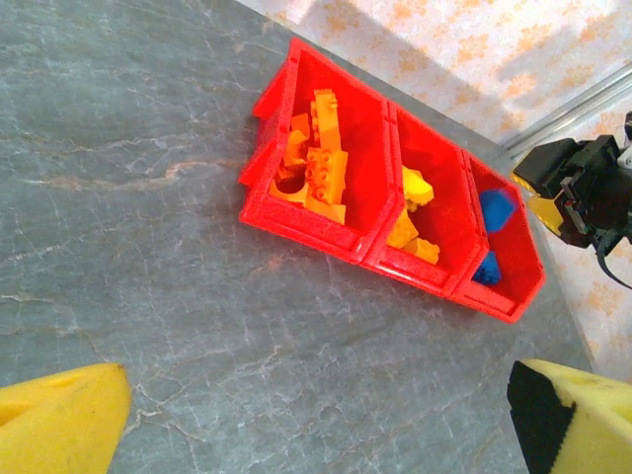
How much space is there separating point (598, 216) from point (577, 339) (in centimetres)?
36.1

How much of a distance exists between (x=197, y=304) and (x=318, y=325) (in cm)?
10.8

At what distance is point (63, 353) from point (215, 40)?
343 mm

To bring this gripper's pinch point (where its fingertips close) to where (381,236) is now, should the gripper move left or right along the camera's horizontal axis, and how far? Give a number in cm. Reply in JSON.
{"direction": "right", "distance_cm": 6.2}

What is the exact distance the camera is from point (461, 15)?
553 millimetres

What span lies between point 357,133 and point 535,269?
26.5cm

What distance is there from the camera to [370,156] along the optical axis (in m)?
0.383

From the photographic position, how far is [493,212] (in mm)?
462

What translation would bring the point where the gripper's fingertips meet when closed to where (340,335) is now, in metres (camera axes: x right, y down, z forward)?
(0.025, 0.052, 0.252)

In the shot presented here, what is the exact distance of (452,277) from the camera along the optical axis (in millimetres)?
400

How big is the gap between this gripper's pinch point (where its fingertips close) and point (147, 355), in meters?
0.194

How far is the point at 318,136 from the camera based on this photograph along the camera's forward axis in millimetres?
378

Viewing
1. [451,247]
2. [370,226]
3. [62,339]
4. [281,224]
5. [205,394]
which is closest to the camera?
[62,339]

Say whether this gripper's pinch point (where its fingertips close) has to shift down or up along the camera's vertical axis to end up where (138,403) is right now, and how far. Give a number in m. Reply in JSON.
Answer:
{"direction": "down", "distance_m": 0.067}

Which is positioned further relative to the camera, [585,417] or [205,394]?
[205,394]

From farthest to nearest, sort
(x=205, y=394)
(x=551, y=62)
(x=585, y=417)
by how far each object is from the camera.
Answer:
(x=551, y=62)
(x=205, y=394)
(x=585, y=417)

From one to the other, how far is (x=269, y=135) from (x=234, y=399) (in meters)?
0.205

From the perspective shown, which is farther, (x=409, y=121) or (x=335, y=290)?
(x=409, y=121)

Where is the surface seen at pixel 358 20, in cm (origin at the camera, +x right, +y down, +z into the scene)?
(6.7, -30.7, 54.4)

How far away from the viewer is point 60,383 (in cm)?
8.0

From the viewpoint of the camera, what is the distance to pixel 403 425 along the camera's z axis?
1.128 feet

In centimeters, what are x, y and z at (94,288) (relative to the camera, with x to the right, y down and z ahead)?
(-14.0, 3.3, 24.9)

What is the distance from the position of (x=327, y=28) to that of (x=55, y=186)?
0.437 m

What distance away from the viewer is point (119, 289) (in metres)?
0.257

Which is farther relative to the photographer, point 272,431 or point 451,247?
point 451,247

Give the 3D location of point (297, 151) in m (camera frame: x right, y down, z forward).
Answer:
(-0.013, -0.082, 0.370)

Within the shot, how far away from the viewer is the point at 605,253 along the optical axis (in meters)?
0.380
